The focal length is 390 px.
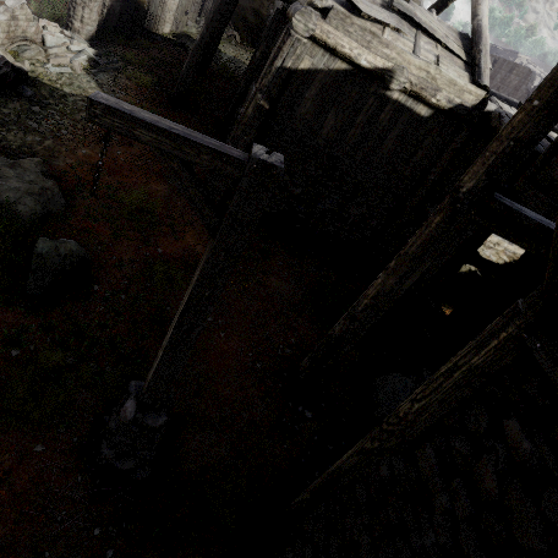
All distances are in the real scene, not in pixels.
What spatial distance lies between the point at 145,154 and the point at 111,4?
9.21 m

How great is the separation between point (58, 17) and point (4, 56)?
24.0ft

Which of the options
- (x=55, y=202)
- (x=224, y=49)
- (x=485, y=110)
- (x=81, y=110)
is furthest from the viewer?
(x=224, y=49)

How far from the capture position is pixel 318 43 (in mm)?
8386

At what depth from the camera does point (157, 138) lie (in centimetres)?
295

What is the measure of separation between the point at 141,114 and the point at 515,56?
74413mm

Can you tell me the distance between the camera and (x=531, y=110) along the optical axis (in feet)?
13.3

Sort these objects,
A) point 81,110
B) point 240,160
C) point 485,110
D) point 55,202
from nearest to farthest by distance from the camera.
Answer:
point 240,160
point 55,202
point 485,110
point 81,110

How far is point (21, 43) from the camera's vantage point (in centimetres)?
1125

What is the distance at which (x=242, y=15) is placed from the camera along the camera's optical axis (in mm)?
26100

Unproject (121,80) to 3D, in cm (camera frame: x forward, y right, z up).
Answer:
(1311, -547, 700)

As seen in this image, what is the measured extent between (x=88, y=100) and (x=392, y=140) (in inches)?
338

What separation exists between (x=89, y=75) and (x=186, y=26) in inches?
552

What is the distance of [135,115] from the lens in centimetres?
284

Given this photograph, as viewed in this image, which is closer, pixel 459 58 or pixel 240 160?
pixel 240 160

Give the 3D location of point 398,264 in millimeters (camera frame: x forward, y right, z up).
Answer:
(5579, 1721, 239)

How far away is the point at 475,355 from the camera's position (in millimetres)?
3464

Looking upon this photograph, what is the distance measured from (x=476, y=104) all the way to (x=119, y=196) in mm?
9070

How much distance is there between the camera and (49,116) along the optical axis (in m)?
9.90

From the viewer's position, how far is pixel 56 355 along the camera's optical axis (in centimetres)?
597

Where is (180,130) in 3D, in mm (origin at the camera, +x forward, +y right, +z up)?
(2995, -773, 1189)

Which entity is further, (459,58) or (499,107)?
(459,58)

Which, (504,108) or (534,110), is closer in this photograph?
(534,110)
